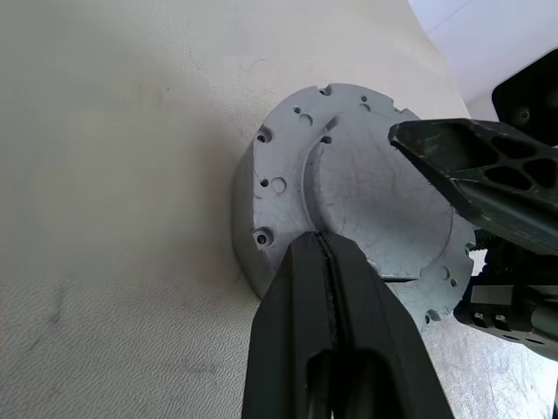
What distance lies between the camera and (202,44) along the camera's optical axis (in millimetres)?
154

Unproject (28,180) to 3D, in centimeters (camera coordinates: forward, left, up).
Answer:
(8.8, 6.5, 0.8)

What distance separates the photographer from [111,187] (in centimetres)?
10.2

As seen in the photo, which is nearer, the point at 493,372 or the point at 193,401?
the point at 193,401

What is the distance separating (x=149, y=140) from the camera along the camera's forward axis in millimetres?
117

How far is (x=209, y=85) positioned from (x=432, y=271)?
11.5 centimetres

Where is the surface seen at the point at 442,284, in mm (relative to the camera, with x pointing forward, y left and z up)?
(115, -56, -25)

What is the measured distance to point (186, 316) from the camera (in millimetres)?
103

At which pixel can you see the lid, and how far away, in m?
(375,193), 0.113 m

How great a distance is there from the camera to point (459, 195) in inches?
3.25

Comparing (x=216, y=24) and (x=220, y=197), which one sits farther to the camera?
(x=216, y=24)

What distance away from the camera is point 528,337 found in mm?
114

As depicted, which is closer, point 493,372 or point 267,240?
point 267,240

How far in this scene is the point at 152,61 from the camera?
13.0 cm

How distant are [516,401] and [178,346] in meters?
0.256

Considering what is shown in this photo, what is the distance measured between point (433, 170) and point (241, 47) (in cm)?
12.7

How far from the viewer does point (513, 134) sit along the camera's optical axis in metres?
0.088

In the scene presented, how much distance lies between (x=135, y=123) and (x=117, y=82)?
0.016 m
